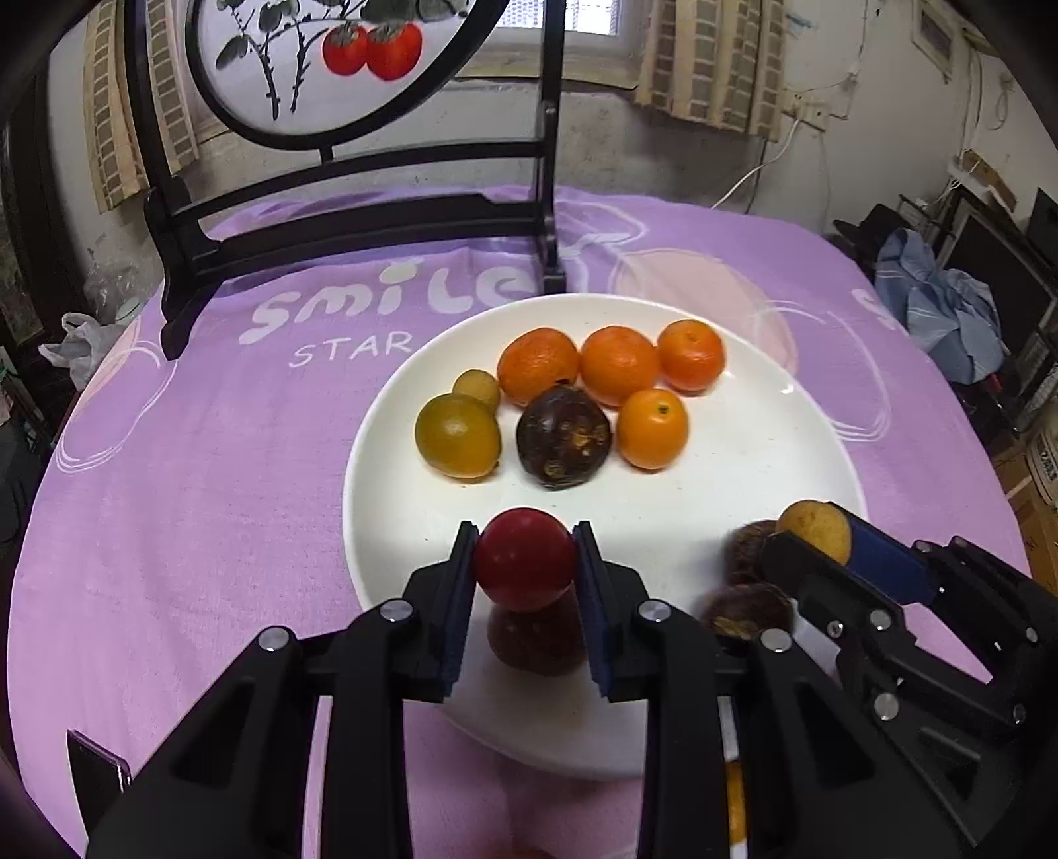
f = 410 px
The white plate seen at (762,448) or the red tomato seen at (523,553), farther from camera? The white plate
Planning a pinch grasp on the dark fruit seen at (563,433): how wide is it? Around 42 mm
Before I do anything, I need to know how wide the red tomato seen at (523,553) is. Around 28 mm
